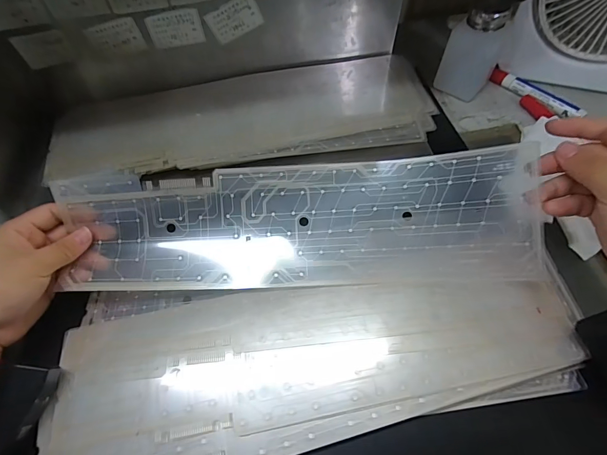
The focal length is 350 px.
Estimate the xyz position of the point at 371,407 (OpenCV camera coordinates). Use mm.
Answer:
(50, 134, 265)

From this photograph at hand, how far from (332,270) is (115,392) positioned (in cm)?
20.6

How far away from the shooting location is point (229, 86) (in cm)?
44.8

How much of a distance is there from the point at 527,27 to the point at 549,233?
250 mm

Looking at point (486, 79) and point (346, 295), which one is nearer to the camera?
point (346, 295)

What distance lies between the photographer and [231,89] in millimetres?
446

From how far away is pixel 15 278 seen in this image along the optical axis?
256mm

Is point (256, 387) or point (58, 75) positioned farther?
point (58, 75)

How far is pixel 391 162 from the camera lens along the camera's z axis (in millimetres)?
329

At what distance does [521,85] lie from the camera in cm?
45.1

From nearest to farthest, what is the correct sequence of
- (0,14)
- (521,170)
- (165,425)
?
(165,425) < (521,170) < (0,14)

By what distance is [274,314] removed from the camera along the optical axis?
0.303 metres

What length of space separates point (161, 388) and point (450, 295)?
251mm

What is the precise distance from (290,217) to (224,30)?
250mm

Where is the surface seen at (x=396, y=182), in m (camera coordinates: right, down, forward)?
(0.084, -0.042, 0.328)

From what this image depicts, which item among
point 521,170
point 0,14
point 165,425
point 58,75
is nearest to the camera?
point 165,425

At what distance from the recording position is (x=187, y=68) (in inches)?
17.19

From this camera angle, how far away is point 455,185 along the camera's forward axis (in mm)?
316

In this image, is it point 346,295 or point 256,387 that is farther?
point 346,295

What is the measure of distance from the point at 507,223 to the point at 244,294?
233 millimetres

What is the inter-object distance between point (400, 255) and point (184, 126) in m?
0.288

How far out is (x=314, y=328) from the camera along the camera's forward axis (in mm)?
296

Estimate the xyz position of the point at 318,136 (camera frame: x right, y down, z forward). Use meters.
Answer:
(0.016, -0.104, 0.400)
